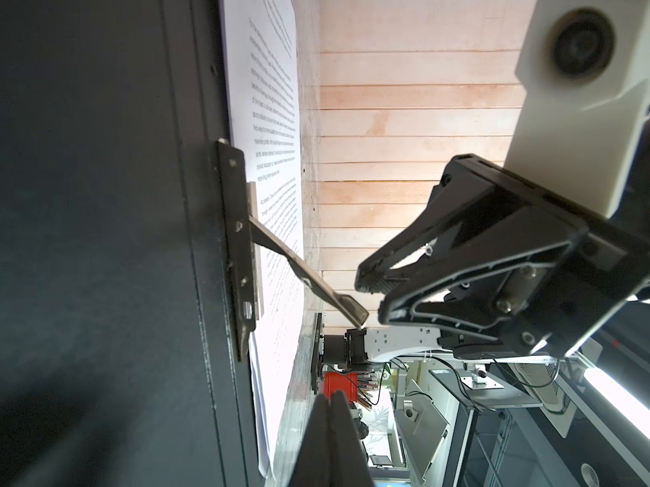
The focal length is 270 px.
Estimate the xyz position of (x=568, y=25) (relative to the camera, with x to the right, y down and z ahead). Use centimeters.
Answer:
(8.0, -6.7, 9.0)

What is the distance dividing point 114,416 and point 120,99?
0.066m

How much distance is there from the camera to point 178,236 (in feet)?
0.278

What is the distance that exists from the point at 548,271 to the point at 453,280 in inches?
1.80

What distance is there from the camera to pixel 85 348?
0.054m

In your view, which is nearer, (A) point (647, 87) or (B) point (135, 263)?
(B) point (135, 263)

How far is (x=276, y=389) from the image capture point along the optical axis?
0.686 feet

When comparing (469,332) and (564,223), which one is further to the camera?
(469,332)

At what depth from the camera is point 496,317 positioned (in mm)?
132

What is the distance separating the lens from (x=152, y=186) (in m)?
0.073

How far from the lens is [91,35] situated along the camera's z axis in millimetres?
56

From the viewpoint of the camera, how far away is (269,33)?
18.4cm

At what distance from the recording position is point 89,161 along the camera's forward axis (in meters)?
0.055

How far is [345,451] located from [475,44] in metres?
0.945

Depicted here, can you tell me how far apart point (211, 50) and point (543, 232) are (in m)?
0.147

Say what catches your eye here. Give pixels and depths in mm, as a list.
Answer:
- spine clip (237, 253): 122 mm

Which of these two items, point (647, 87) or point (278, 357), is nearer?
point (647, 87)

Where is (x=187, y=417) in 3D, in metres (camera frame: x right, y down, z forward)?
(-0.046, 0.054, 0.090)
